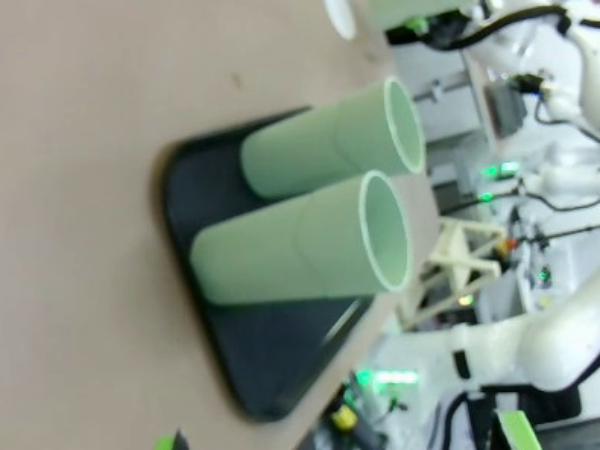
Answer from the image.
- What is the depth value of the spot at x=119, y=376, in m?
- 0.357 meters
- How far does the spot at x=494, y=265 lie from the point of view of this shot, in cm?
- 202.4 centimeters
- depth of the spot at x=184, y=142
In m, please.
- 0.448 meters
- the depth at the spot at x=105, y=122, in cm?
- 39.2 centimeters
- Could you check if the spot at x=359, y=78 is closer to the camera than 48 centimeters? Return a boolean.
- false
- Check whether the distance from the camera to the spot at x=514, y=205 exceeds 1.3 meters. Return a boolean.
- true
